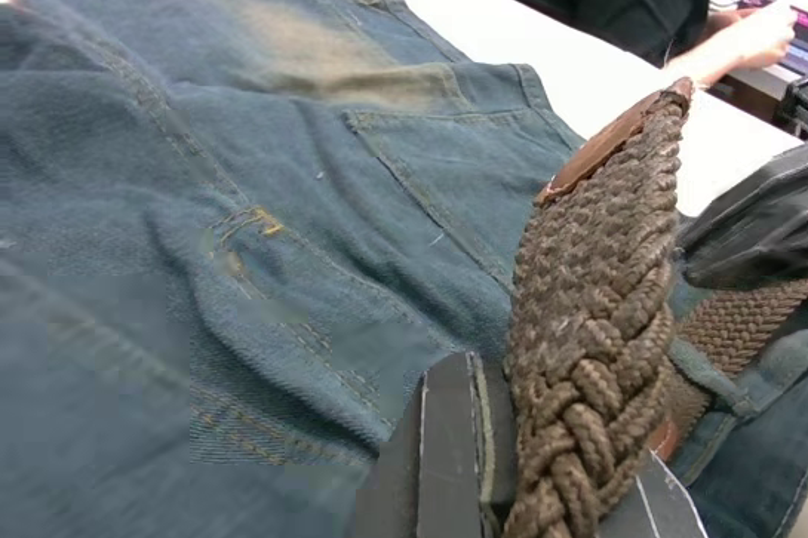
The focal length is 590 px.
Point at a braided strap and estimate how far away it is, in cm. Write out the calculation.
Pixel: (590, 320)
Endpoints: (511, 386), (663, 399)
Size in the image = √((663 − 511)² + (399 − 386)²) = 153 px
Physical size ≈ 1.8 cm
Depth = focal length × physical size ÷ size in the image = 590 × 1.8 ÷ 153 = 6.9 cm
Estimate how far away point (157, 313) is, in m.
0.197
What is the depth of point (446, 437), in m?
0.068
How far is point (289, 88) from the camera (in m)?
0.354
